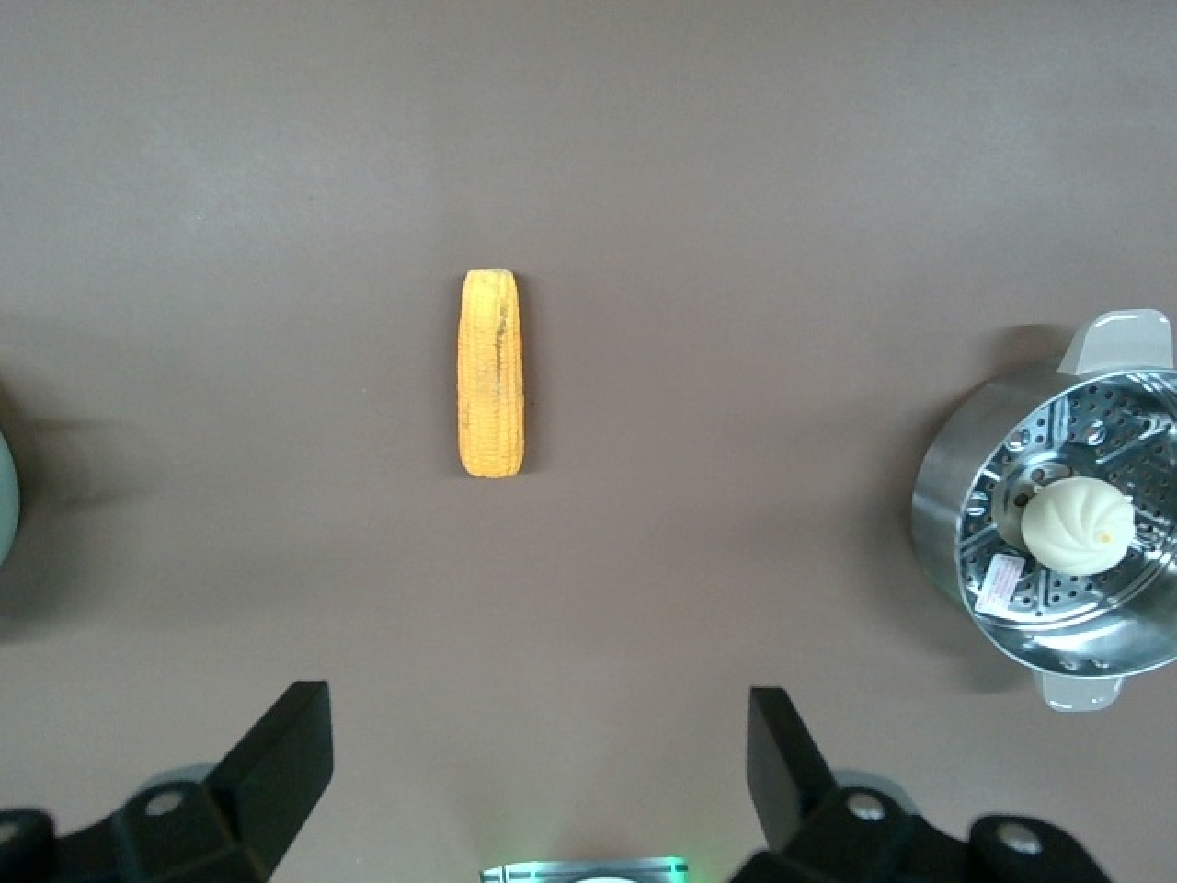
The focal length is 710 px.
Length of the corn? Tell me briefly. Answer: It measures roughly 0.155m.
